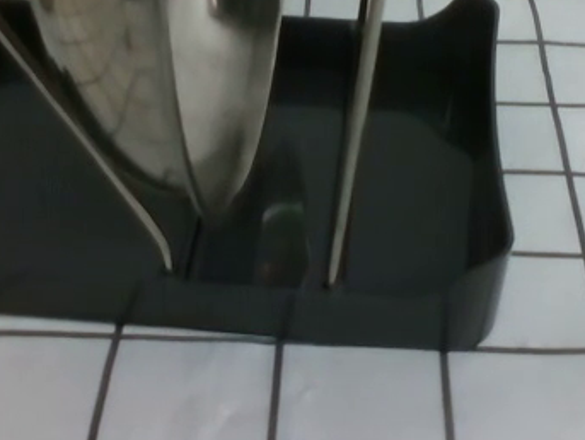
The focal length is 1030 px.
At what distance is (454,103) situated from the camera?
1.393 feet

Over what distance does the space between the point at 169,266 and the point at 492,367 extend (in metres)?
0.114

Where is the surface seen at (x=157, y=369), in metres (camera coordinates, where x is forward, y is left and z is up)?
(0.337, 0.043, -0.048)

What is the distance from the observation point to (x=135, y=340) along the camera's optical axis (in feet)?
1.132

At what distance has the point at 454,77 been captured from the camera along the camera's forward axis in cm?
43.1

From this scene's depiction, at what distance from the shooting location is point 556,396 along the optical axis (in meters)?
0.330

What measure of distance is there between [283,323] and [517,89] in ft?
0.546

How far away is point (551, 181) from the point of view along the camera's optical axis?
1.306 feet

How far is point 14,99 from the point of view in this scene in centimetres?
42.2

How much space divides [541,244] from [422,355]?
0.069m

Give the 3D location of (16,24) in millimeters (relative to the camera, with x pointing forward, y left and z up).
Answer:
(452, 120, 85)

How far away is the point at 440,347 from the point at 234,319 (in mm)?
69

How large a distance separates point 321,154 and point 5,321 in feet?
0.436

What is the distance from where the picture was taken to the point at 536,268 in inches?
14.45

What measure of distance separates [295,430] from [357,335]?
39 mm

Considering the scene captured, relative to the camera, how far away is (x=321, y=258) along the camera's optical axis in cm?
36.8

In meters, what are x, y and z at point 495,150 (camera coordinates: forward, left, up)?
(0.393, -0.078, 0.026)

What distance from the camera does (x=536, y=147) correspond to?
411 mm
